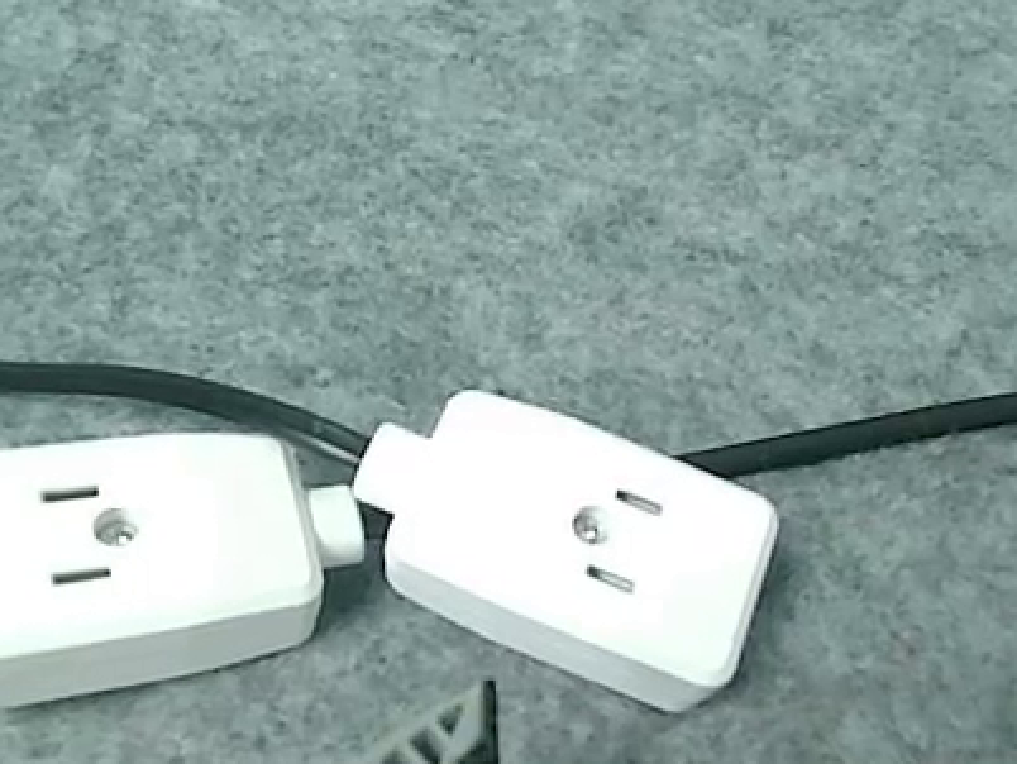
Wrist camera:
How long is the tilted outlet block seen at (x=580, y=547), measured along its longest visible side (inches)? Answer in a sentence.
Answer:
Measured end to end, the tilted outlet block seen at (x=580, y=547) is approximately 2.0 inches.
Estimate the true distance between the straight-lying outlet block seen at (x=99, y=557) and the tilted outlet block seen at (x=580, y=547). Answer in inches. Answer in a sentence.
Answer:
Measured point to point, the straight-lying outlet block seen at (x=99, y=557) and the tilted outlet block seen at (x=580, y=547) are 2.2 inches apart.
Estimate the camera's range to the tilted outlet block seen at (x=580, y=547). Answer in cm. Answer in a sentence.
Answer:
The tilted outlet block seen at (x=580, y=547) appears at a camera distance of 13.9 centimetres.
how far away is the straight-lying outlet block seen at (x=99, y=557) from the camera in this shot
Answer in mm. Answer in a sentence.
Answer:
The straight-lying outlet block seen at (x=99, y=557) is at a depth of 131 millimetres.
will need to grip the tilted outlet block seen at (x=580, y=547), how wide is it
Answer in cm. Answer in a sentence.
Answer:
Measured across, the tilted outlet block seen at (x=580, y=547) comes to 2.9 centimetres.
